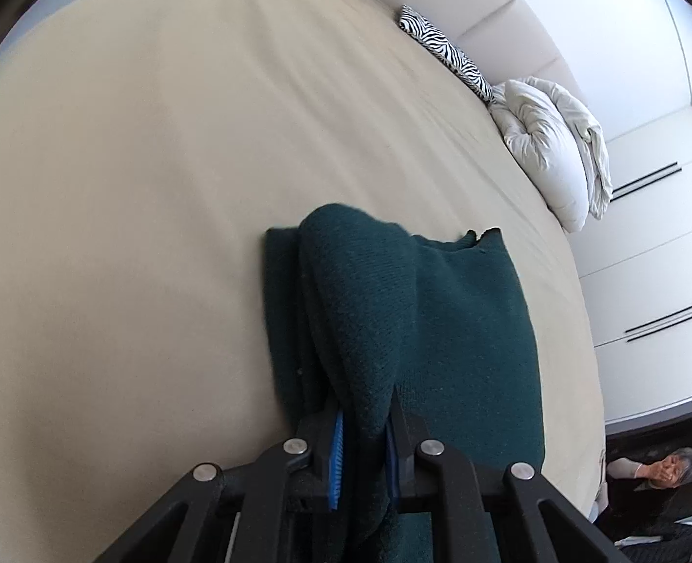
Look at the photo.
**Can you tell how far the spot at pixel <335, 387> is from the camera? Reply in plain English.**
Along the camera's viewing axis, the spot at pixel <335, 387> is 10.2 cm out.

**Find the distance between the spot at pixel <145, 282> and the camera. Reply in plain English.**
As far as I can tell, the spot at pixel <145, 282> is 9.8 cm from the camera.

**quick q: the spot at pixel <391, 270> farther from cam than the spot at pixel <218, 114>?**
No

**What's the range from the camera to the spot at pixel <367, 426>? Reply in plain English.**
The depth at the spot at pixel <367, 426> is 9.0 cm.

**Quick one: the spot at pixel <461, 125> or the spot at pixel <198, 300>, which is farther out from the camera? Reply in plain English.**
In terms of distance to the camera, between the spot at pixel <198, 300> and the spot at pixel <461, 125> the larger belongs to the spot at pixel <461, 125>.

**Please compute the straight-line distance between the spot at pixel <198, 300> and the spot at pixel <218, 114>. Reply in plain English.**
The distance from the spot at pixel <198, 300> to the spot at pixel <218, 114> is 11.9 cm.

